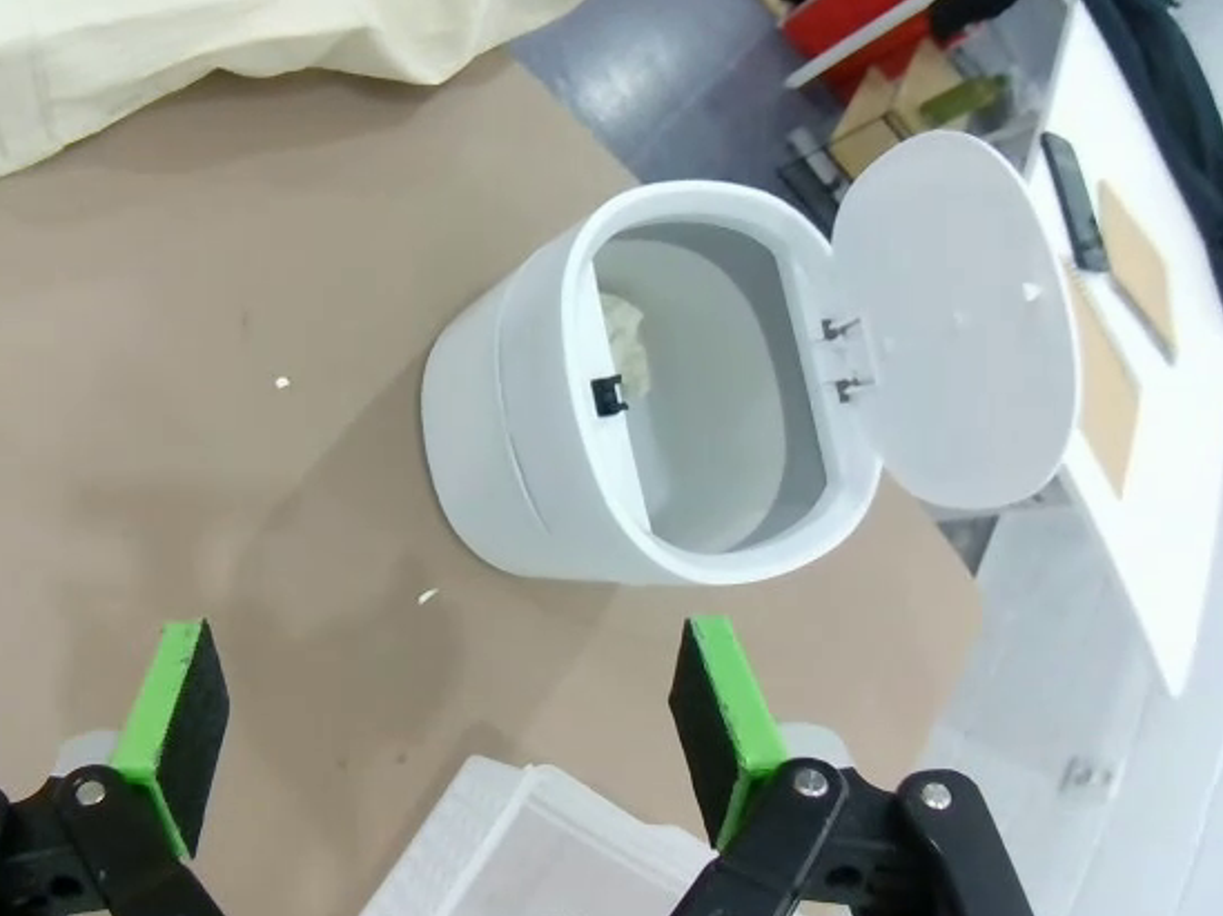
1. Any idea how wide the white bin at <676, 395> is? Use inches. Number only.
5.2
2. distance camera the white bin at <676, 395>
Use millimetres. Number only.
368
